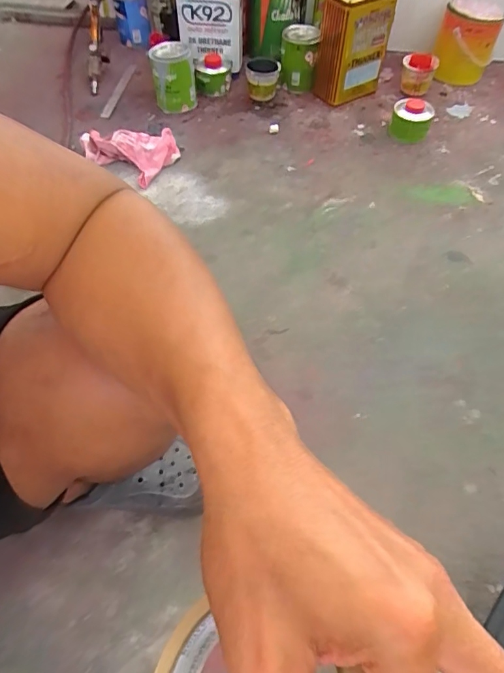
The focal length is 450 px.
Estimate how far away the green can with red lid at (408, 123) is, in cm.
115.2
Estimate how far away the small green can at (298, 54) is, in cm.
123.5
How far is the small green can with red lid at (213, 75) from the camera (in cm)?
123.1
